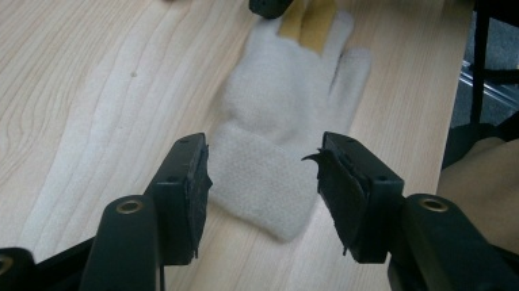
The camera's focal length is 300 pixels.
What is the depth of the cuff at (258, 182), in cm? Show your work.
Real size: about 5.1 cm
Edges: (241, 218), (277, 146)
Size in the image = sqrt((277 - 241)^2 + (218 - 146)^2) = 80 px
Distance = focal length * real size / size in the image = 300 * 5.1 / 80 = 19.1 cm
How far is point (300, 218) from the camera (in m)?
0.188
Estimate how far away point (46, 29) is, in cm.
20.7
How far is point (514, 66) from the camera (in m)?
0.966
